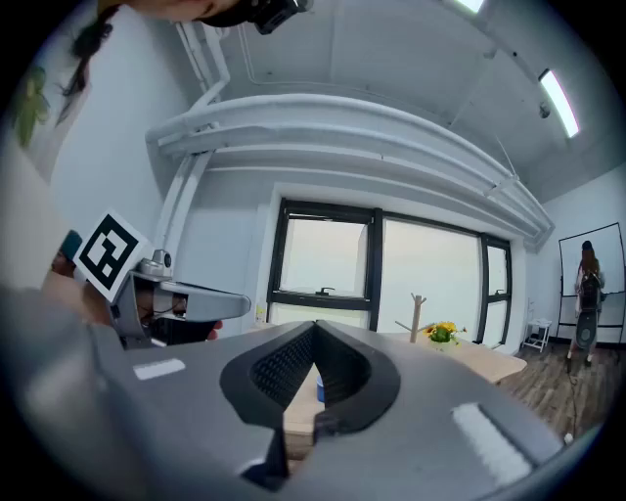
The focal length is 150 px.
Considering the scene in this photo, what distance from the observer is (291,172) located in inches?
44.35

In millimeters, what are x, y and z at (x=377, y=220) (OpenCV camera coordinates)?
(582, -249, 1311)

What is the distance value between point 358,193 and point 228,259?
3.703 feet

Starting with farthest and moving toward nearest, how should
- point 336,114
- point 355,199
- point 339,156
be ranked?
point 355,199
point 339,156
point 336,114

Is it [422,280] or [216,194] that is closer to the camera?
[216,194]

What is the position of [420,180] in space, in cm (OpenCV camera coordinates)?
(96.3, -61.1, 111.9)

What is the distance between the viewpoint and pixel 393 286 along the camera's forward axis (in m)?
1.283

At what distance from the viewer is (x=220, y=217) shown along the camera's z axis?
1058 millimetres

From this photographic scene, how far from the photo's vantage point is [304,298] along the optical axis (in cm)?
123.5

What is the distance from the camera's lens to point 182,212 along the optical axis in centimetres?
86.7

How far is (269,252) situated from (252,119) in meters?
1.090

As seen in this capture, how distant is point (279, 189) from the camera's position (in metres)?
1.193

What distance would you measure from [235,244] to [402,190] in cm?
141.3

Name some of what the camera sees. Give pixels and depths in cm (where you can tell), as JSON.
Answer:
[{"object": "blue cup", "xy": [320, 388]}, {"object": "mug tree", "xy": [418, 312], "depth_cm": 41.5}]

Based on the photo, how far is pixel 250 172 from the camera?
1.133 m

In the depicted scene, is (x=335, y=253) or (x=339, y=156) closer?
(x=339, y=156)

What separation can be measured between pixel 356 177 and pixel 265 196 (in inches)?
29.33

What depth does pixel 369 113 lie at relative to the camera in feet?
2.274
